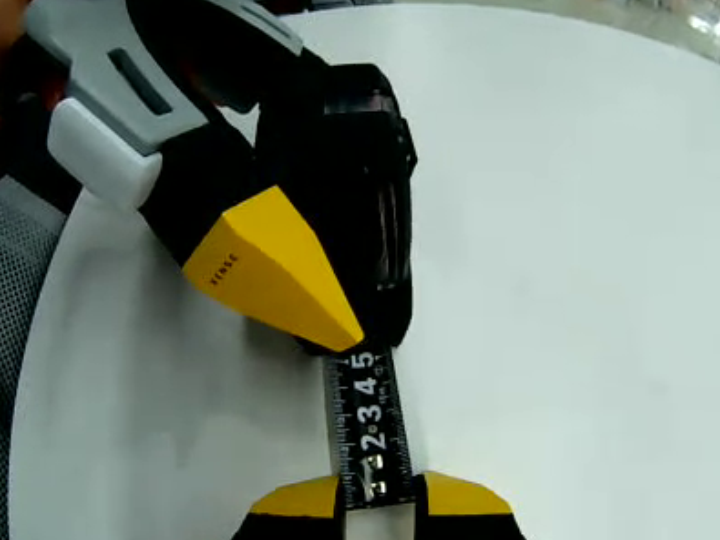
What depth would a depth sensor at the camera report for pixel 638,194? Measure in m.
~0.178 m
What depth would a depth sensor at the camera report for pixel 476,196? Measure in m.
~0.182 m
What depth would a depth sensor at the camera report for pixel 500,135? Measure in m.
~0.205 m
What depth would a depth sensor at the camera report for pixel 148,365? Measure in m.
~0.148 m
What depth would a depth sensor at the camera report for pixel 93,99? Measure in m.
~0.069 m
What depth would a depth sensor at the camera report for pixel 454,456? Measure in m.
~0.123 m
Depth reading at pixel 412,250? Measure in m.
~0.168 m
